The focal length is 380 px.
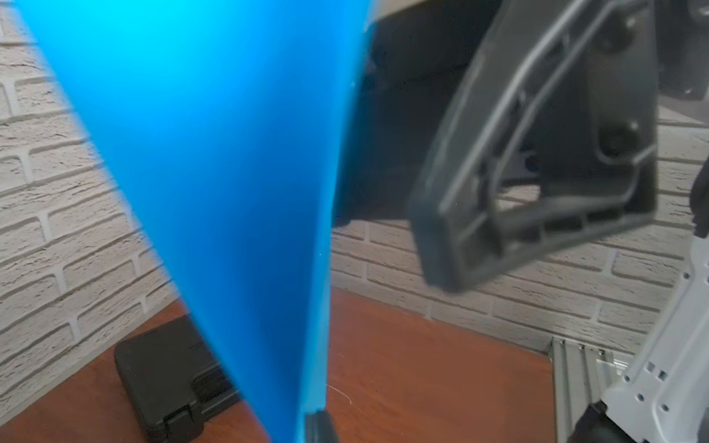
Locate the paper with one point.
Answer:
(193,91)

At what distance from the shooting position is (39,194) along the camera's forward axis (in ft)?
1.719

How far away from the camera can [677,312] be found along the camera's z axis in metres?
0.399

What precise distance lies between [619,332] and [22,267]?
0.971 metres

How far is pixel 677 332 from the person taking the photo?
1.305ft

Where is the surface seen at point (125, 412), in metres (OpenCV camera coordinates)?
(-0.338, 0.262, 0.536)

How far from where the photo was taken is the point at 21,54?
471 millimetres

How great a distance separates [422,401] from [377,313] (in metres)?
0.195

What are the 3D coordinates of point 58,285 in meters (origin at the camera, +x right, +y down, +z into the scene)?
(-0.486, 0.099, 0.578)

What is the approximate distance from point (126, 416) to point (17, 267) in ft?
0.871

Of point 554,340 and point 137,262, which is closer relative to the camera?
point 137,262

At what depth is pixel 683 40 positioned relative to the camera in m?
0.210

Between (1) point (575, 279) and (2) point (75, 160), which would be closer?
(2) point (75, 160)

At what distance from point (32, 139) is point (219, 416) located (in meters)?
0.467

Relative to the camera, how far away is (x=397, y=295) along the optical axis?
0.849 metres

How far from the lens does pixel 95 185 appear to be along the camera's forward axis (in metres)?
0.596

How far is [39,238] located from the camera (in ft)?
1.762

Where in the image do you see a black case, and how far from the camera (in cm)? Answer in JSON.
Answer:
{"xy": [170, 388], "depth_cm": 51.7}

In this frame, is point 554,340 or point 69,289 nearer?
point 69,289
